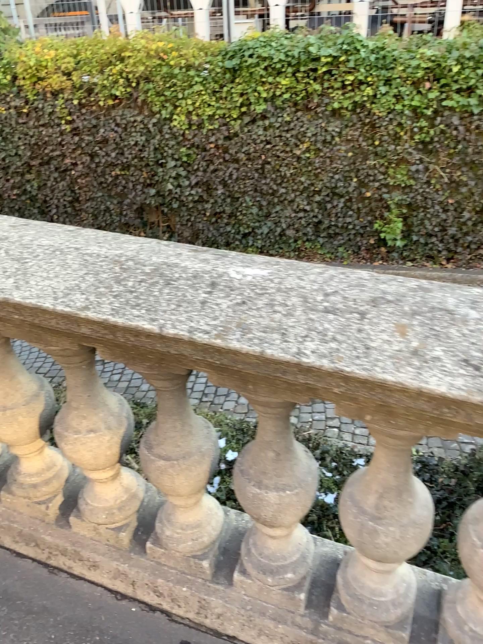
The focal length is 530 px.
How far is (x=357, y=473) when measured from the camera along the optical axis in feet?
3.76

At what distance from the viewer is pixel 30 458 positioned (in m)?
1.56

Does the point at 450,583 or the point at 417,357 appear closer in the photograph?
the point at 417,357

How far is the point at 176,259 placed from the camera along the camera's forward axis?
109 centimetres

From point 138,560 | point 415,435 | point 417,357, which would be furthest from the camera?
point 138,560

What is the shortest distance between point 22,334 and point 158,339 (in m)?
0.44

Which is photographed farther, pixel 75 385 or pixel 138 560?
pixel 138 560

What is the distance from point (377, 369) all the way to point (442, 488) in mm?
2382

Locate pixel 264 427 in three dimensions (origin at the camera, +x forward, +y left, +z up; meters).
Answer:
(1.16, -0.05, -0.25)

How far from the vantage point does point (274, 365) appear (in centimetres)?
86

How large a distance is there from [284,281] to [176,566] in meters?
0.93

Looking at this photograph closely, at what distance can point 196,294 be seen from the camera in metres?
0.98

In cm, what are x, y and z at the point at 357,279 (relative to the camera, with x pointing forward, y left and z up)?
(100, -22, 7)

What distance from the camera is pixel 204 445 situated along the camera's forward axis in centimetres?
135

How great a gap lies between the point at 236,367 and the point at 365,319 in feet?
0.76

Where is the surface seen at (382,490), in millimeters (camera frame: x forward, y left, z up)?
(1114, -296, -367)

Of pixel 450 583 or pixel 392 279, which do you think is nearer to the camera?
pixel 392 279

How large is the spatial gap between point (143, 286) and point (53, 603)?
1.12 meters

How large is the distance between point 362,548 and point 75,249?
89cm

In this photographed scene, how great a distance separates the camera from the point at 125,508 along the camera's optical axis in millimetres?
1519

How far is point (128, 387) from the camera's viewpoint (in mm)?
4426

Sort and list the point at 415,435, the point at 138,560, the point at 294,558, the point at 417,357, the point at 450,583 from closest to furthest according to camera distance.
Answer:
the point at 417,357 < the point at 415,435 < the point at 450,583 < the point at 294,558 < the point at 138,560

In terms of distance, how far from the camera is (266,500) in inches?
47.2
